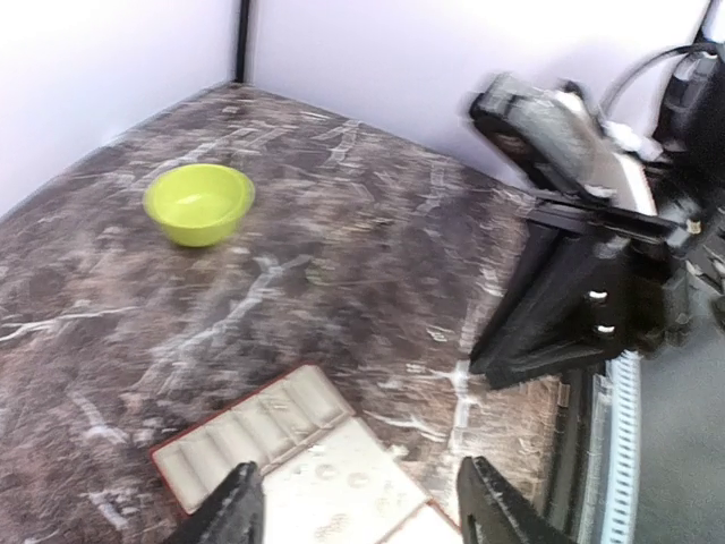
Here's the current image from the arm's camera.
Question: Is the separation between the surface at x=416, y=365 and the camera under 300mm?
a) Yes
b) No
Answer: b

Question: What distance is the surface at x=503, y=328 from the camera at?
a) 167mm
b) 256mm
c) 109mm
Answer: a

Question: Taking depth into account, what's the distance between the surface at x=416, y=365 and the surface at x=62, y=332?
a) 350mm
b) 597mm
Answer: a

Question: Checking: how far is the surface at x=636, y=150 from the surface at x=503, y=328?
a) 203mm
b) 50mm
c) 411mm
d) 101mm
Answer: d

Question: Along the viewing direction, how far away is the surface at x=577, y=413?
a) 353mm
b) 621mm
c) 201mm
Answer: a

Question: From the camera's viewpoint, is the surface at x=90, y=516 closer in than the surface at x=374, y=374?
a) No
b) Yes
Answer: b

